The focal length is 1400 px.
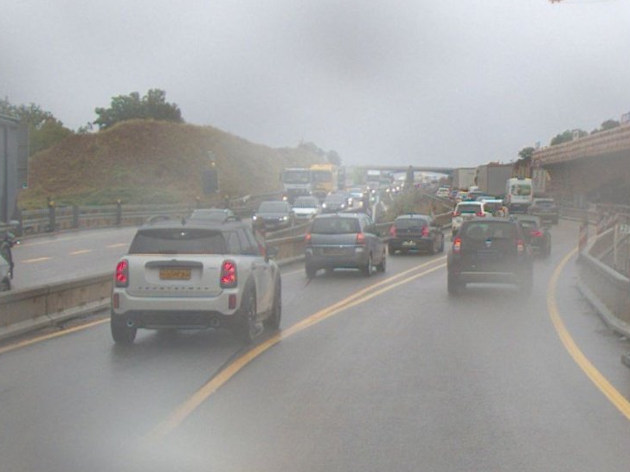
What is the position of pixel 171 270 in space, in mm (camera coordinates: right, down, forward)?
(-1735, 400, 17242)

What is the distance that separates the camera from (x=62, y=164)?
56.4 feet

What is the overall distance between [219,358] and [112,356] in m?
1.30

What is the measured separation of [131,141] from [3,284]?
4106mm

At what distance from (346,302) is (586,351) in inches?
426

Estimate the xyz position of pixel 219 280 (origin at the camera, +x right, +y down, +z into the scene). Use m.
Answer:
(-1.17, 0.52, 17.35)

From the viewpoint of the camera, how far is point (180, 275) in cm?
1735

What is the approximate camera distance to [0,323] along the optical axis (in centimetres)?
1855

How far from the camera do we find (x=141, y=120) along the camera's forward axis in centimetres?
1732

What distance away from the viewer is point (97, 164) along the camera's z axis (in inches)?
684

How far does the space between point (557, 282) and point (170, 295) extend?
470 cm

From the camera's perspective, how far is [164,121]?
56.7 feet

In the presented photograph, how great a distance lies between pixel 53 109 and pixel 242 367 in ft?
13.2

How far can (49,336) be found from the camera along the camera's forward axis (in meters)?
19.3

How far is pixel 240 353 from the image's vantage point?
17.3 metres

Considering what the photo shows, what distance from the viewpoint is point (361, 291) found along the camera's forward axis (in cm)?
3029

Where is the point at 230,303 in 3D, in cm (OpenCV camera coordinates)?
(-103, 79, 1734)
